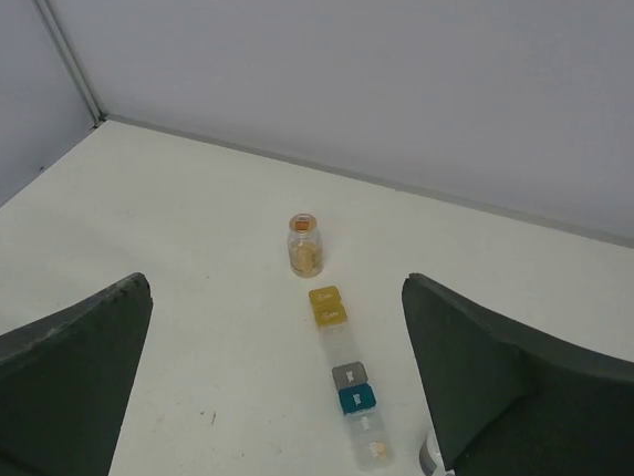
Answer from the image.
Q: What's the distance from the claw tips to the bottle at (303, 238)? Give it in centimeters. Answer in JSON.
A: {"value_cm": 44.2}
